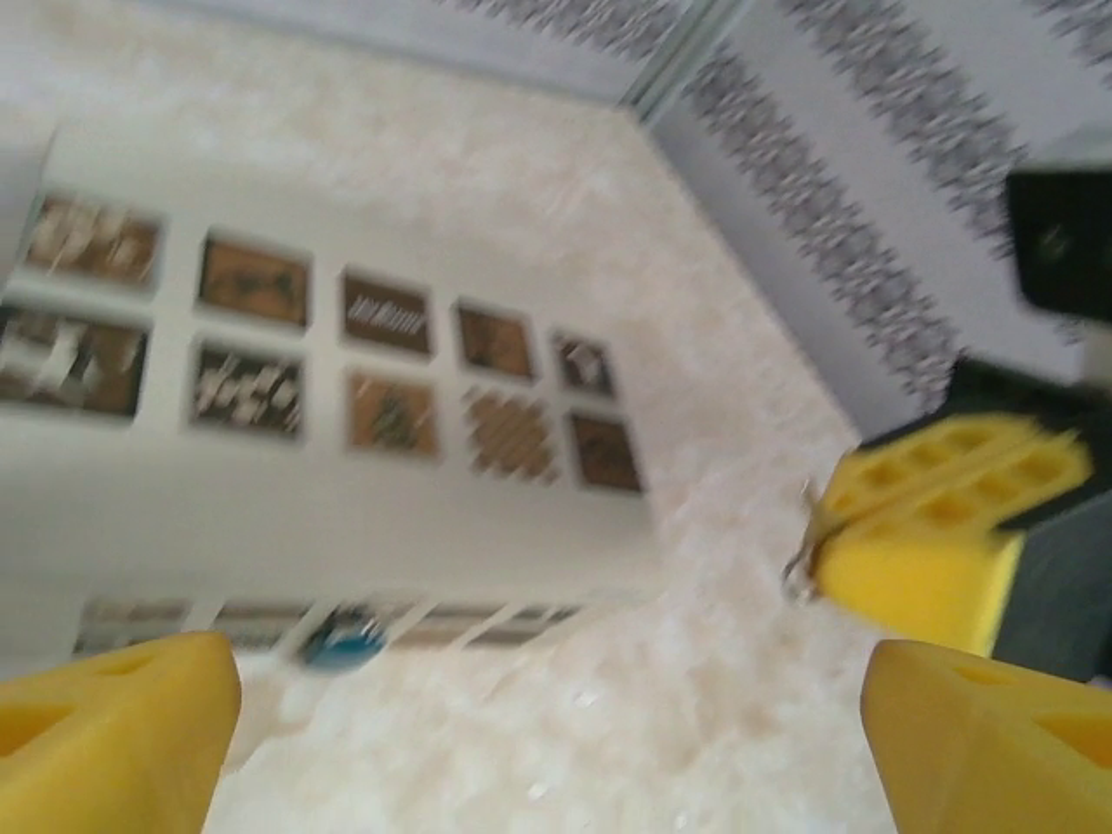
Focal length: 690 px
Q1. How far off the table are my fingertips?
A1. 204 mm

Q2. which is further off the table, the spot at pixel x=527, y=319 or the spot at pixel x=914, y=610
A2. the spot at pixel x=914, y=610

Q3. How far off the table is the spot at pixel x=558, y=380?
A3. 86 mm

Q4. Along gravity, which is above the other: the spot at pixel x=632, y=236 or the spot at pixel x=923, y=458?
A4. the spot at pixel x=923, y=458

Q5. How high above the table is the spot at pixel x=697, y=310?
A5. 0 mm

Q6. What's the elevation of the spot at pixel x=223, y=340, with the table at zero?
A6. 85 mm

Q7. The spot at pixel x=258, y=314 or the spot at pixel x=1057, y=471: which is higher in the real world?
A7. the spot at pixel x=1057, y=471

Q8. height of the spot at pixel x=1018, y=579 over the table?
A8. 226 mm

